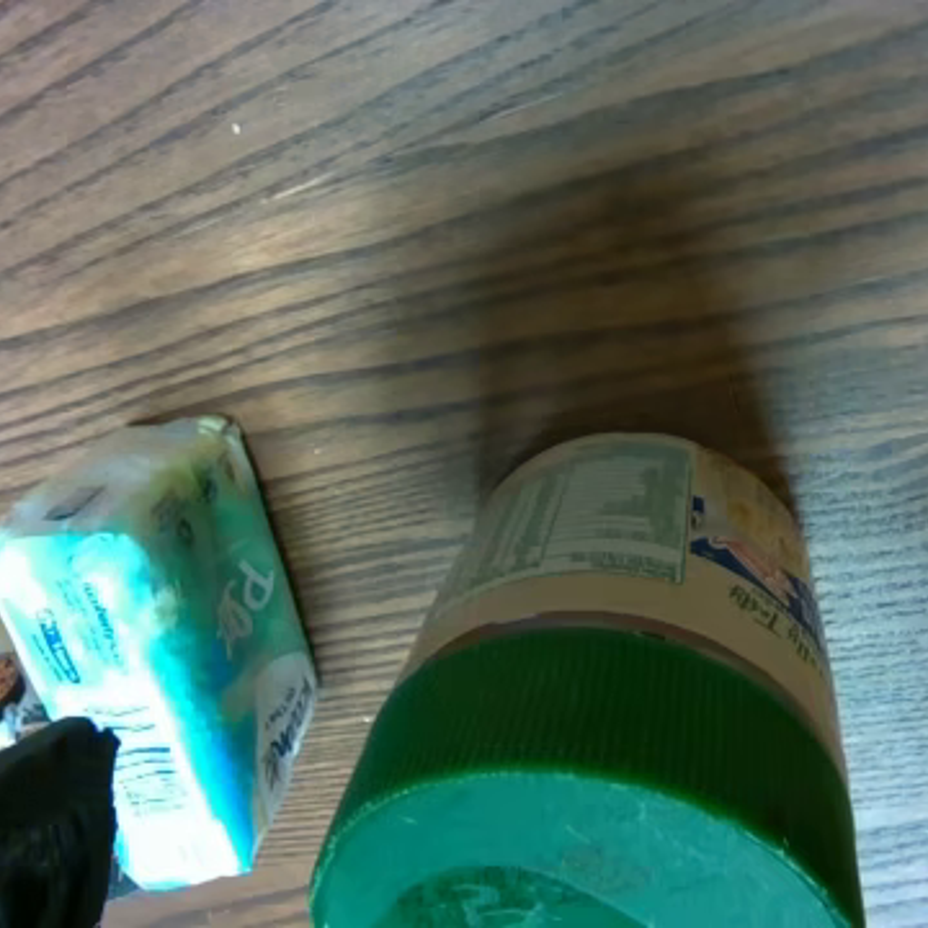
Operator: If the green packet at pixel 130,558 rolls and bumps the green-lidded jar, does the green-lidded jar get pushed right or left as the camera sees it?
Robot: Right.
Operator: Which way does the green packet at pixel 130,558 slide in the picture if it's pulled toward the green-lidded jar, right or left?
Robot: Right.
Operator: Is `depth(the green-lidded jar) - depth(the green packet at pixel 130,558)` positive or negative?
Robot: Negative.
